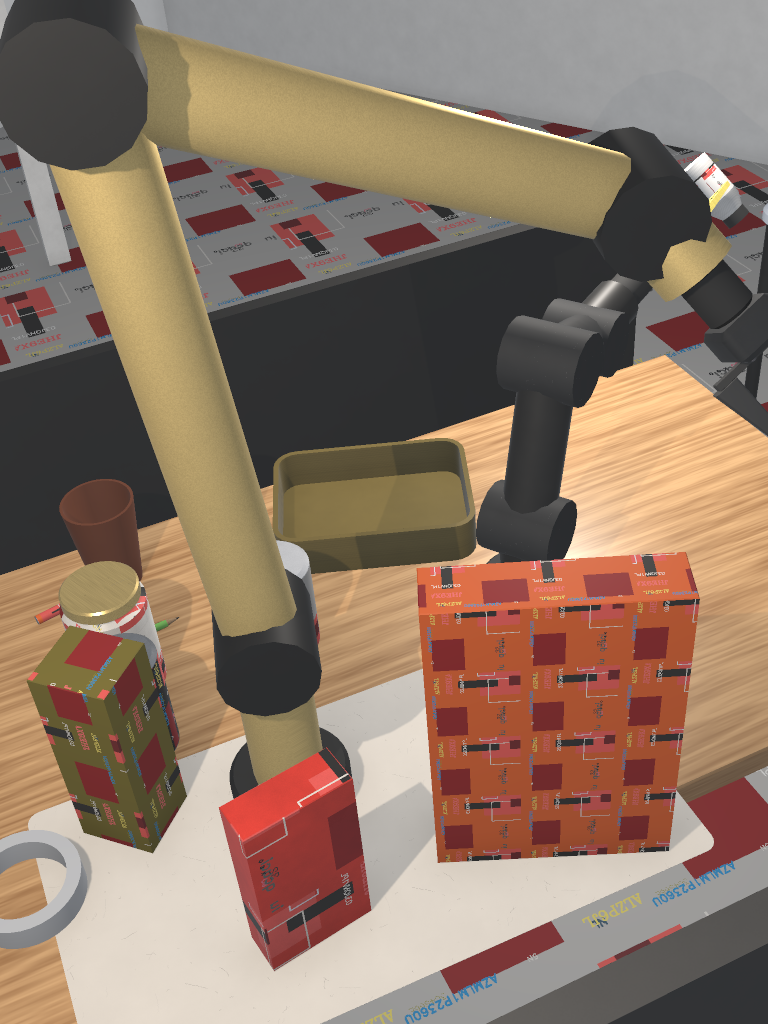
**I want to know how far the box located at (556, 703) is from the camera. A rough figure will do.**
93 cm

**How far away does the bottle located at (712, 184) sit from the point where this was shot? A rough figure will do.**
146 cm

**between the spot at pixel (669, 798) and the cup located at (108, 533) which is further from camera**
the cup located at (108, 533)

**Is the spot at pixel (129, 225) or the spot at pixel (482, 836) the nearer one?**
the spot at pixel (129, 225)

